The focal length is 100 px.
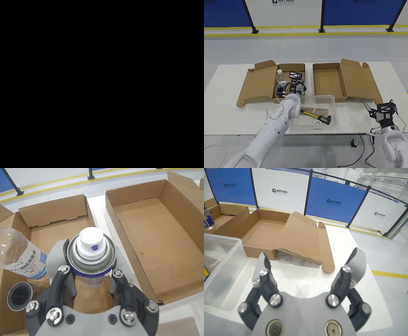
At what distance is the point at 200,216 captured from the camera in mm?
265

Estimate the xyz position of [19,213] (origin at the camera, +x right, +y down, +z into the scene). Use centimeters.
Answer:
(-25.6, -12.0, 27.5)

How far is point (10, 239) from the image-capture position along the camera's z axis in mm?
131

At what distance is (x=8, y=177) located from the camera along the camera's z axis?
1.49 m

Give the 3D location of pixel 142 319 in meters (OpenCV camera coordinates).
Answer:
(0.027, 0.045, 0.070)

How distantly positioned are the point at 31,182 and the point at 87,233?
2473mm

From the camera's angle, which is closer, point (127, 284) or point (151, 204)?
point (127, 284)

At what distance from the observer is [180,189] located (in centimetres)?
30.4

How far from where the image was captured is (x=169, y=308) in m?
0.22

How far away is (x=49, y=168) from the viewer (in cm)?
160.5

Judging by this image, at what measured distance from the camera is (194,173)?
6.269ft

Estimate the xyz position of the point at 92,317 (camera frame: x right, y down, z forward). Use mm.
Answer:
(-6, 40, 62)

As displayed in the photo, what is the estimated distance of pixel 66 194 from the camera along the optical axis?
166.9 cm

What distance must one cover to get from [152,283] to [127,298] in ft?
0.66

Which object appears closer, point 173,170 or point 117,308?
point 117,308

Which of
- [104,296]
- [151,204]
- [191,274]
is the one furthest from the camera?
[151,204]

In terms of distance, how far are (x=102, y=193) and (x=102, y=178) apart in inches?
19.35

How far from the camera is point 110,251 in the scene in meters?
0.10

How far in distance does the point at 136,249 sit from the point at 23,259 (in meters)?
0.26

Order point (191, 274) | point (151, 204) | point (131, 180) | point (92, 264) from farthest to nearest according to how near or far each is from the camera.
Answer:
point (131, 180) → point (151, 204) → point (191, 274) → point (92, 264)

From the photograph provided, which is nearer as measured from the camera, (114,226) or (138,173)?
(114,226)

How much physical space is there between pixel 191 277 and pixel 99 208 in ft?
1.07

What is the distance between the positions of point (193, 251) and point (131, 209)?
218mm
